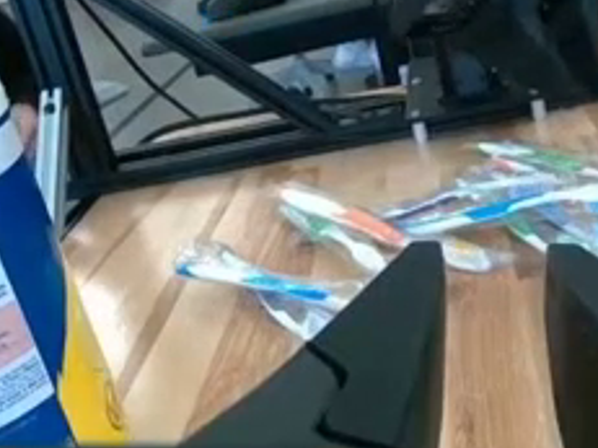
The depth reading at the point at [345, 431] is 62 mm.
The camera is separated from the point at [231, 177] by 770 mm.
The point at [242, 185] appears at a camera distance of 748 mm.
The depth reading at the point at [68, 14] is 759 mm.
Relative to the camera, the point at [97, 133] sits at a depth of 803 mm.
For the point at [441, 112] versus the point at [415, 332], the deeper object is the point at [441, 112].
